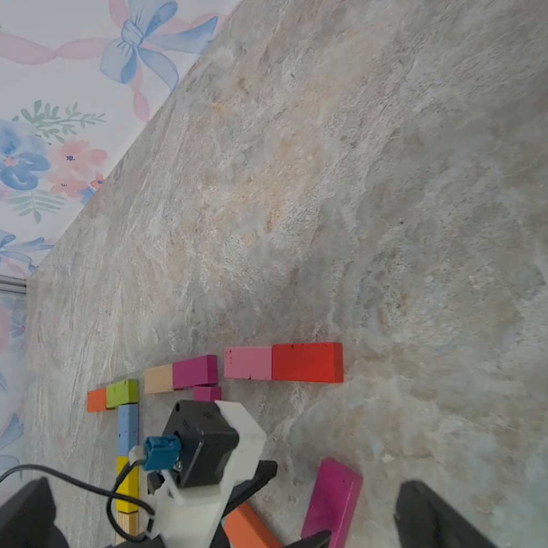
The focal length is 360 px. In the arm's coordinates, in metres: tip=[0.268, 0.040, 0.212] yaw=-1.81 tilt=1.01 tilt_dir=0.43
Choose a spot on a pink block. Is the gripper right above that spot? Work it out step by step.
Pink block: at (338, 484)
Spot straight below the gripper: (454, 441)
Error right in the picture ≈ -0.080 m
Error up in the picture ≈ -0.034 m
Picture right, in the arm's axes = (cos(yaw), sin(yaw)) = (cos(-1.81), sin(-1.81)) = (-0.237, -0.972)
Picture up, in the arm's axes = (-sin(yaw), cos(yaw)) = (0.972, -0.237)
Move = error right × picture right + error up × picture up = -0.080 × (-0.237, -0.972) + (-0.034) × (0.972, -0.237) = (-0.014, 0.086) m
New position = tip + move = (0.268, 0.040) + (-0.014, 0.086) = (0.254, 0.126) m
Length of the move = √((-0.014)² + 0.086²) = 0.087 m
Lined up (within 0.02 m)? 0.087 ≥ 0.02, so no
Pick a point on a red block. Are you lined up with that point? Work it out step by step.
Red block: at (302, 362)
Spot straight below the gripper: (454, 441)
Error right in the picture ≈ -0.102 m
Error up in the picture ≈ 0.052 m
Picture right, in the arm's axes = (cos(yaw), sin(yaw)) = (cos(-1.81), sin(-1.81)) = (-0.237, -0.972)
Picture up, in the arm's axes = (-sin(yaw), cos(yaw)) = (0.972, -0.237)
Move = error right × picture right + error up × picture up = -0.102 × (-0.237, -0.972) + 0.052 × (0.972, -0.237) = (0.075, 0.087) m
New position = tip + move = (0.268, 0.040) + (0.075, 0.087) = (0.343, 0.127) m
Length of the move = √(0.075² + 0.087²) = 0.115 m
Lined up (within 0.02 m)? 0.115 ≥ 0.02, so no
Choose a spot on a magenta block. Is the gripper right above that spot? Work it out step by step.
Magenta block: at (194, 371)
Spot straight below the gripper: (454, 441)
Error right in the picture ≈ -0.244 m
Error up in the picture ≈ 0.052 m
Picture right, in the arm's axes = (cos(yaw), sin(yaw)) = (cos(-1.81), sin(-1.81)) = (-0.237, -0.972)
Picture up, in the arm's axes = (-sin(yaw), cos(yaw)) = (0.972, -0.237)
Move = error right × picture right + error up × picture up = -0.244 × (-0.237, -0.972) + 0.052 × (0.972, -0.237) = (0.108, 0.225) m
New position = tip + move = (0.268, 0.040) + (0.108, 0.225) = (0.376, 0.265) m
Length of the move = √(0.108² + 0.225²) = 0.250 m
Lined up (within 0.02 m)? 0.250 ≥ 0.02, so no
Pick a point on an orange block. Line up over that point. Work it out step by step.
Orange block: at (252, 538)
Spot straight below the gripper: (454, 441)
Error right in the picture ≈ -0.163 m
Error up in the picture ≈ -0.085 m
Picture right, in the arm's axes = (cos(yaw), sin(yaw)) = (cos(-1.81), sin(-1.81)) = (-0.237, -0.972)
Picture up, in the arm's axes = (-sin(yaw), cos(yaw)) = (0.972, -0.237)
Move = error right × picture right + error up × picture up = -0.163 × (-0.237, -0.972) + (-0.085) × (0.972, -0.237) = (-0.044, 0.179) m
New position = tip + move = (0.268, 0.040) + (-0.044, 0.179) = (0.224, 0.219) m
Length of the move = √((-0.044)² + 0.179²) = 0.184 m
Lined up already (within 0.02 m)? 0.184 ≥ 0.02, so no
